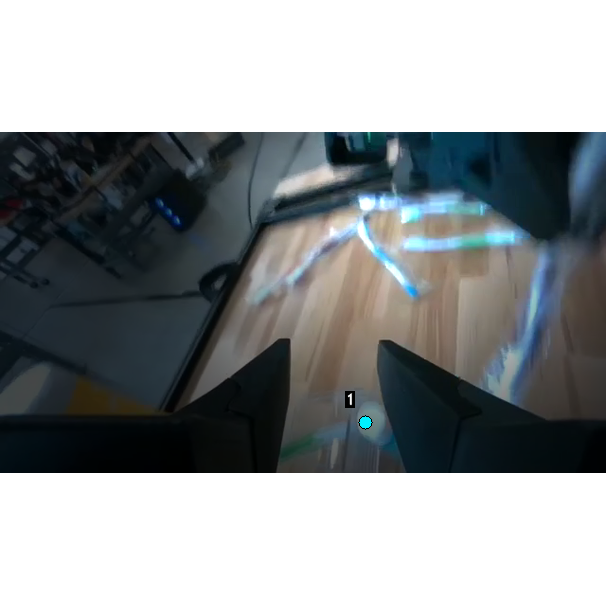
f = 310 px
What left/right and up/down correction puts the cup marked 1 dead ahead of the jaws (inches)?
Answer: Right by 1.4 in and down by 4.4 in
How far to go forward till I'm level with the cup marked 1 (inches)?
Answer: About 3.8 in
